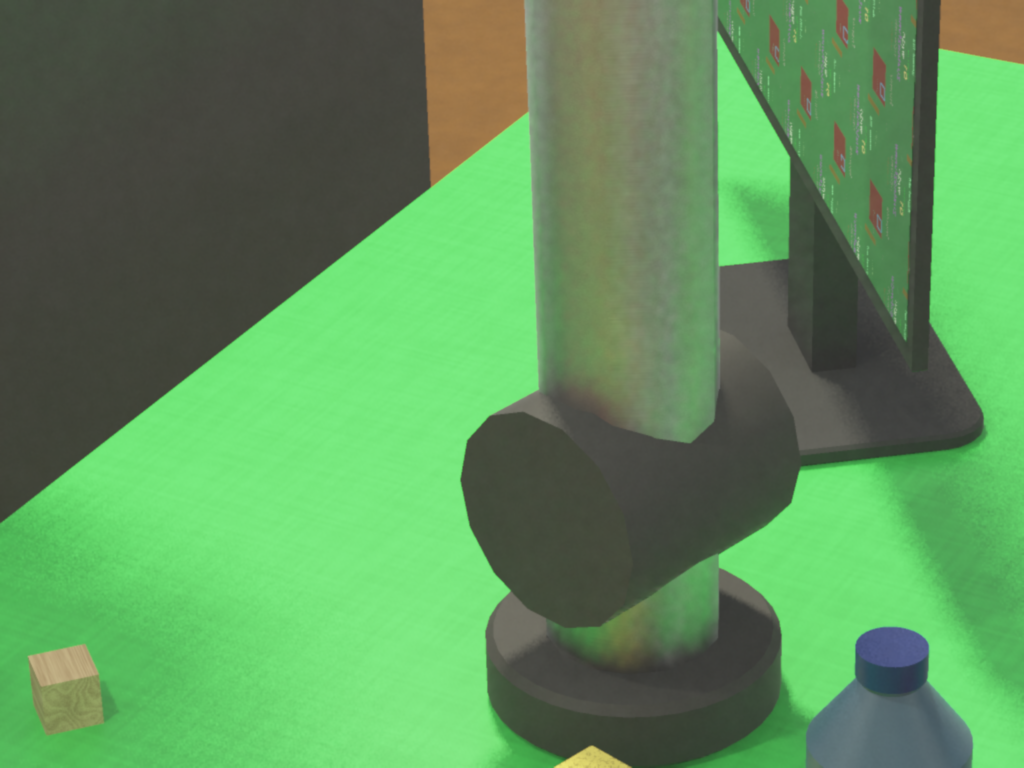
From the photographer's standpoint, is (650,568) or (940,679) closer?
(650,568)

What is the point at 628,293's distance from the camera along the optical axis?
1.497 meters

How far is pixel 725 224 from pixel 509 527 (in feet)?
1.776

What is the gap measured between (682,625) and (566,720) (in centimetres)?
6.9

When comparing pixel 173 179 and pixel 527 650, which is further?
pixel 173 179

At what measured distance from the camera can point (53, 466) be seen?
2.204m

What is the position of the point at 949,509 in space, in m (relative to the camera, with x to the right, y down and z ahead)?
(0.225, 0.064, 1.778)

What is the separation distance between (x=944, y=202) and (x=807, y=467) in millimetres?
328

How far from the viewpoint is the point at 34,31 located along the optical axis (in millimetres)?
2083

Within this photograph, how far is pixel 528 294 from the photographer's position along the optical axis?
1.999m

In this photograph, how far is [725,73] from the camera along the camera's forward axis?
226.4 cm

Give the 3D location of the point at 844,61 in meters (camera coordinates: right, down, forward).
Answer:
(0.163, -0.158, 1.697)

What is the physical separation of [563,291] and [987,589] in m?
0.325

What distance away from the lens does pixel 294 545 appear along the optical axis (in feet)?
5.790

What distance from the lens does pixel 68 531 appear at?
1783 millimetres

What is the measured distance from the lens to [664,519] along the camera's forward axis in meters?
1.529
